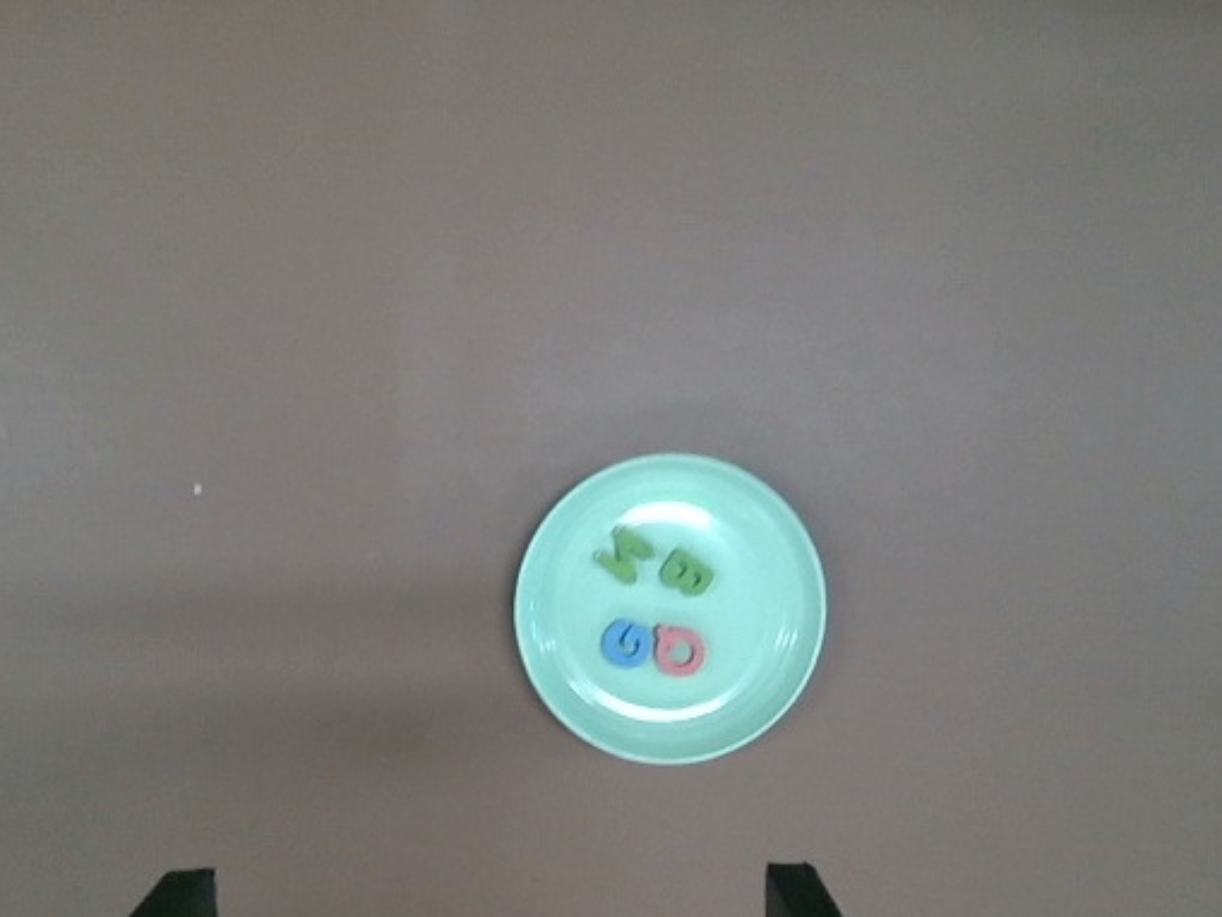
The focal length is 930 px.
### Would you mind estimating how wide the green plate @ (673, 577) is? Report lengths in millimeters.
The green plate @ (673, 577): about 197 millimeters.

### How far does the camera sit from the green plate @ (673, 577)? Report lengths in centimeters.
Roughly 60.8 centimeters from the viewpoint.

